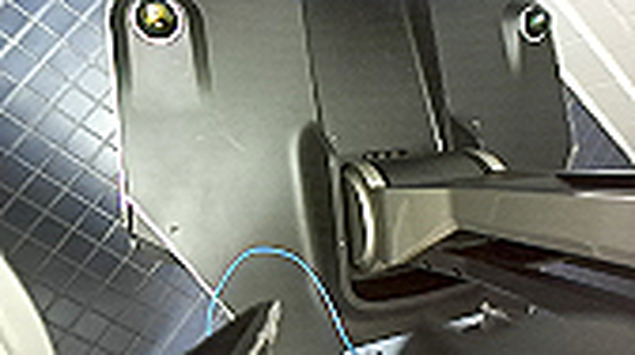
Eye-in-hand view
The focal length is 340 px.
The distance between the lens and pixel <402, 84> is 49.2 cm.
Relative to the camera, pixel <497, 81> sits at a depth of 49.5 cm.
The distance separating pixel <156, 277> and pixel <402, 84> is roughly 54.4 cm.
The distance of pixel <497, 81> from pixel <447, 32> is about 10.2 cm.
